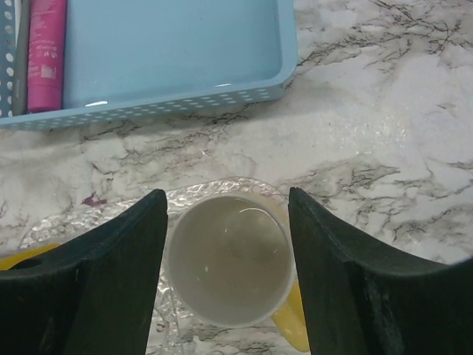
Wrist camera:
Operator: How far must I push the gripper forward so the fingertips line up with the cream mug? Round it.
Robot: 4 cm
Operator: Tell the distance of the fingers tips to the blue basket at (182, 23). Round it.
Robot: 24 cm
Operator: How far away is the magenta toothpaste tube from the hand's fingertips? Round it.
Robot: 31 cm
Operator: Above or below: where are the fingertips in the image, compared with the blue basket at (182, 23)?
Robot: below
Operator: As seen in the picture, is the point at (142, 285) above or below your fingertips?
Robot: below
